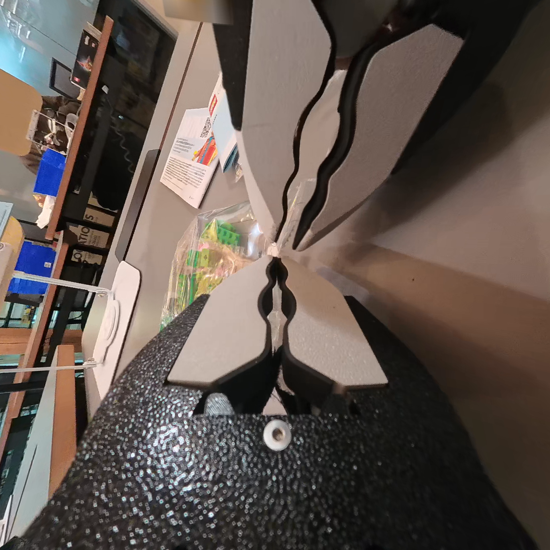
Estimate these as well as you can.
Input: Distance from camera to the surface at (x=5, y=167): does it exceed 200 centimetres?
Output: Yes.
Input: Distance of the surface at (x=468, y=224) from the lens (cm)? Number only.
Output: 9.9
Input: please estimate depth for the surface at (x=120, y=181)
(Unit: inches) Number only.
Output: 60.7
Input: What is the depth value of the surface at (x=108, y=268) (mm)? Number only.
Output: 573
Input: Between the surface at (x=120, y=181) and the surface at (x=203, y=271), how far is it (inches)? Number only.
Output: 69.3
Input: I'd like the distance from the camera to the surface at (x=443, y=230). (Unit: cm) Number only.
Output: 10.5
